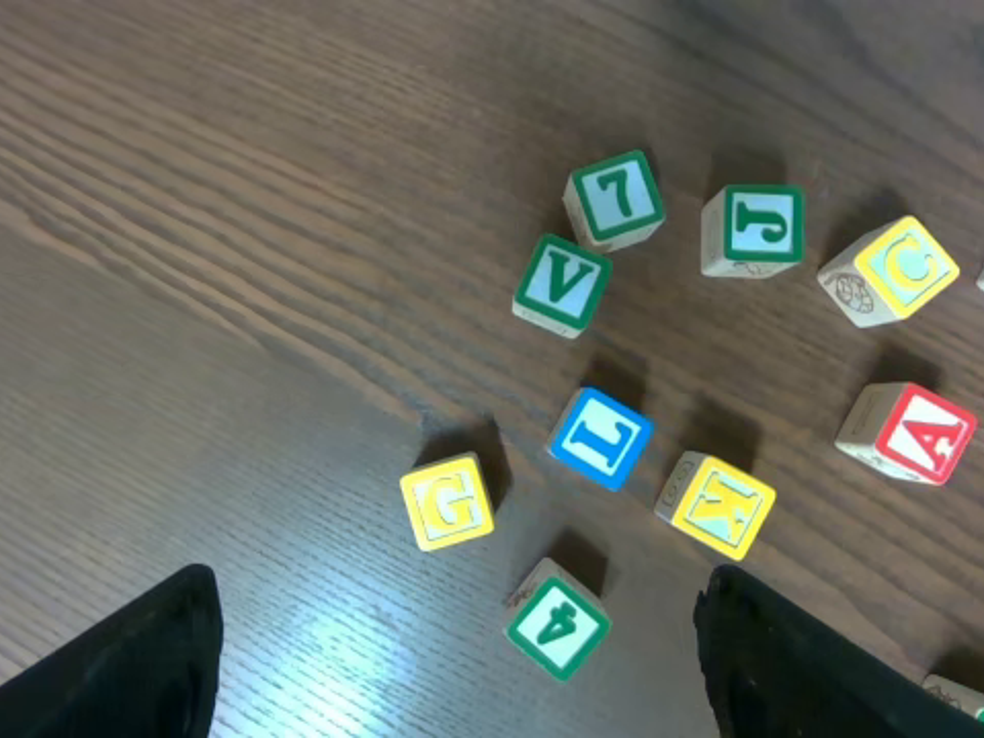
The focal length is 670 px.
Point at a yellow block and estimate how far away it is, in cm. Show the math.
Pixel: (445, 499)
Edge pixels: (436, 464), (458, 541)
Size in the image = sqrt((458 - 436)^2 + (541 - 464)^2) = 80 px
Real size ≈ 3.0 cm
Depth = focal length * real size / size in the image = 670 * 3.0 / 80 = 25.1 cm
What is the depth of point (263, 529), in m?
0.289
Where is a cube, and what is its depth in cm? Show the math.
Pixel: (892, 269)
Edge pixels: (859, 238), (917, 310)
Size in the image = sqrt((917 - 859)^2 + (310 - 238)^2) = 92 px
Real size ≈ 3.4 cm
Depth = focal length * real size / size in the image = 670 * 3.4 / 92 = 24.8 cm
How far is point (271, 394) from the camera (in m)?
0.293
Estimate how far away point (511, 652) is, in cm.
28.0
